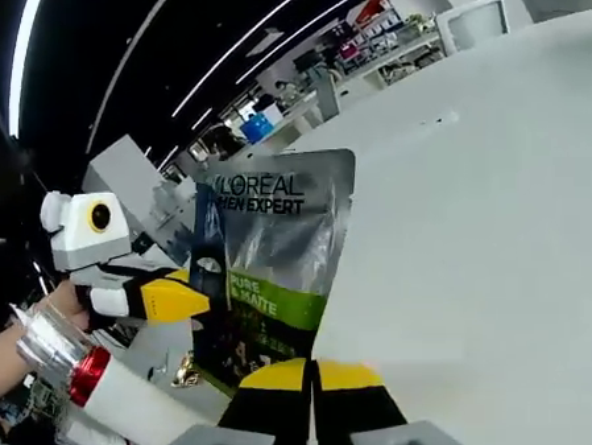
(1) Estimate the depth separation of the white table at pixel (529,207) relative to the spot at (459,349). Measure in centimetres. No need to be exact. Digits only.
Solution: 3
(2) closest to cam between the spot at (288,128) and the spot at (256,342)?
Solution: spot at (256,342)
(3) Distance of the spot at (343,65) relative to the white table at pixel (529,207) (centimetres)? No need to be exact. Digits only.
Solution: 501
